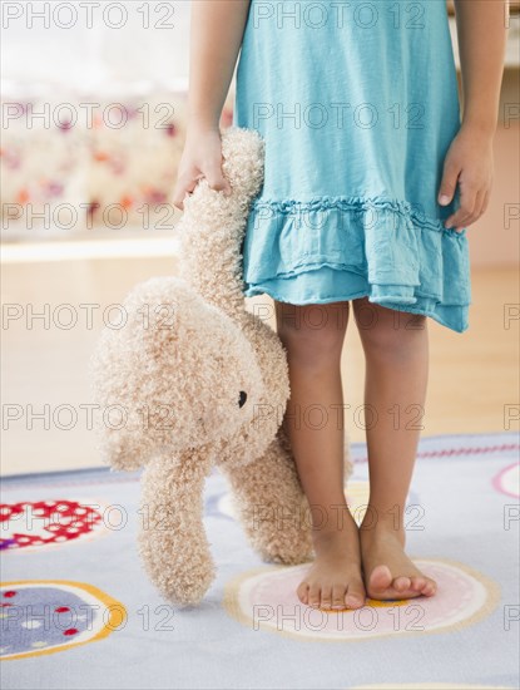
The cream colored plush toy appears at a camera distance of 150 cm.
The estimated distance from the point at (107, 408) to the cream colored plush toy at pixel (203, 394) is 10 cm.
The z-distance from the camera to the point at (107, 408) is 148 cm.
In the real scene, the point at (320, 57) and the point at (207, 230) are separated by 21 cm, point to point.
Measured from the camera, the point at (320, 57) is 158 cm away.
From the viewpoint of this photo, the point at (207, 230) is 162 cm away.
